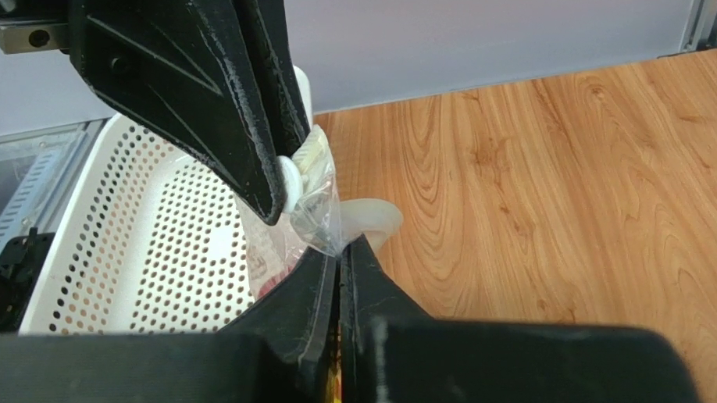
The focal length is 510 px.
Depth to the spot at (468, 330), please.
about 3.5 centimeters
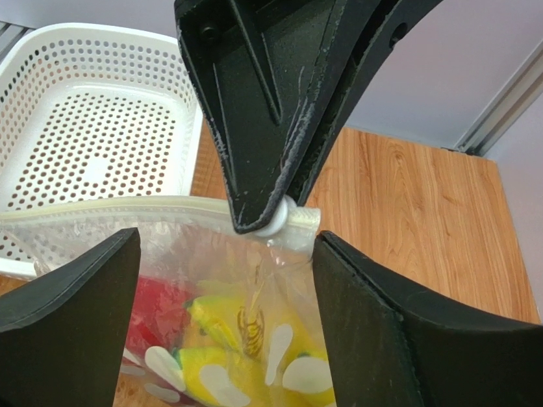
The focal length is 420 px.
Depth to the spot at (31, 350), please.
about 6.7 centimeters
